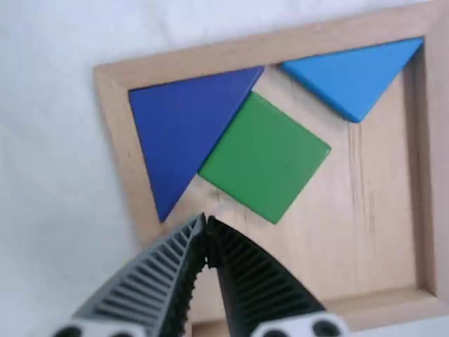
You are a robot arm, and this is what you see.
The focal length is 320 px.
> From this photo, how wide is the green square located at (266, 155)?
3.6 cm.
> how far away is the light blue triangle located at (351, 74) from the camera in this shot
10.9 cm.
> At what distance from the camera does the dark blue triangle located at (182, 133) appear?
11.3 cm.
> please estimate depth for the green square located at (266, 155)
11.6 cm.
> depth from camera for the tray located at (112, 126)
11.2 cm.
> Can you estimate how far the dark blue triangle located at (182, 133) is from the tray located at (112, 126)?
2.5 cm.
